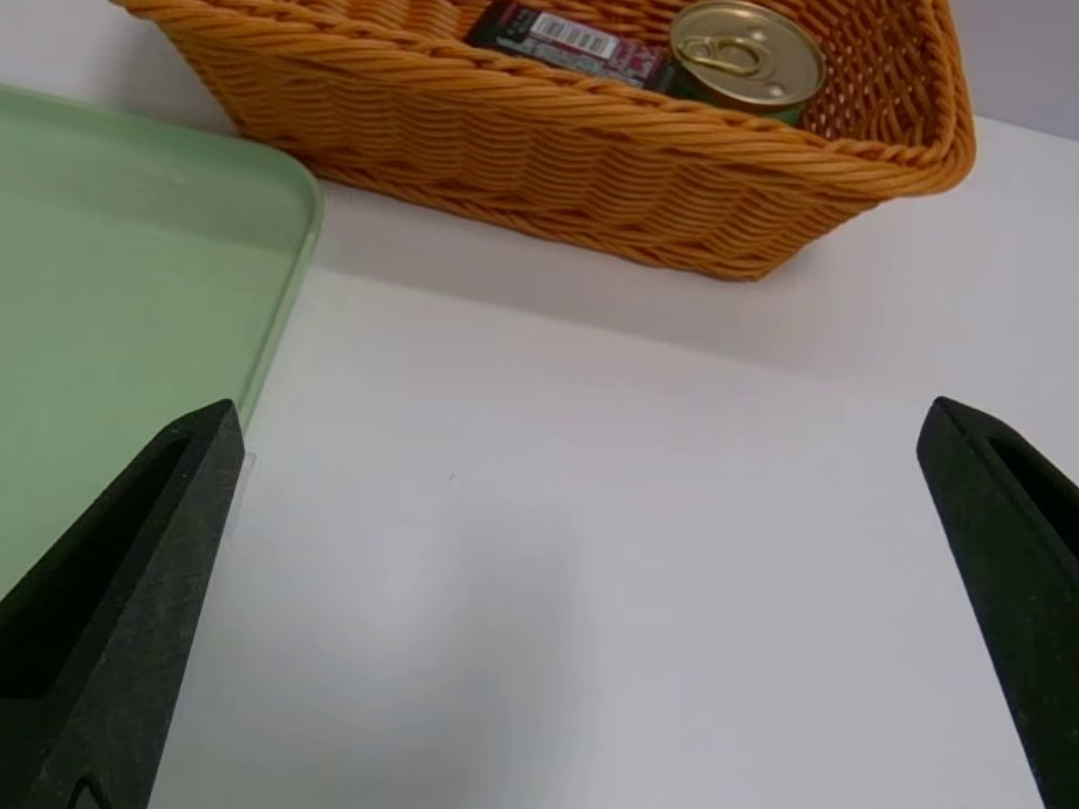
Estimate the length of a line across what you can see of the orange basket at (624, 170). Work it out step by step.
True size ≈ 25.9 cm
Edges: (236, 123), (972, 123)
Size in the image = 972 - 236 = 736 px
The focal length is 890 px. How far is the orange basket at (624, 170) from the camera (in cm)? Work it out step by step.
Distance = focal length × true size / size in the image = 890 × 25.9 / 736 = 31.3 cm
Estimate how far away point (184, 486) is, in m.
0.099
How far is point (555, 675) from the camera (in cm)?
26.2
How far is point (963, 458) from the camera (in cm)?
10.9
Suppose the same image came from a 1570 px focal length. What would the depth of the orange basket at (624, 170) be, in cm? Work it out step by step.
Distance = focal length × true size / size in the image = 1570 × 25.9 / 736 = 55.2 cm
